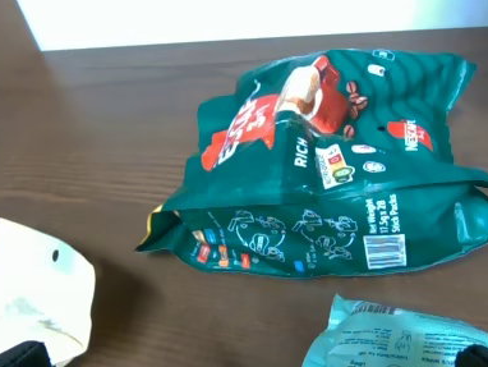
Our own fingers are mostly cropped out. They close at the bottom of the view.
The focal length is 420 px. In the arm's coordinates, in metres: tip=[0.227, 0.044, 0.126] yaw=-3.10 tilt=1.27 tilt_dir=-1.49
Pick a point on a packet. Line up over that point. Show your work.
Packet: pixel (327, 191)
Where the gripper would land: below the picture
Error right in the picture ~ 0.035 m
Error up in the picture ~ 0.134 m
Picture right, in the arm's axes = (cos(yaw), sin(yaw)) = (cos(-3.10), sin(-3.10)) = (-0.999, -0.042)
Picture up, in the arm's axes = (-sin(yaw), cos(yaw)) = (0.042, -0.999)
Move = error right * picture right + error up * picture up = 0.035 * (-0.999, -0.042) + 0.134 * (0.042, -0.999) = (-0.029, -0.135) m
New position = tip + move = (0.227, 0.044) + (-0.029, -0.135) = (0.198, -0.091) m
Distance to move = sqrt((-0.029)**2 + (-0.135)**2) = 0.138 m
Lined up to begin with (within 0.02 m)? 0.138 >= 0.02, so no
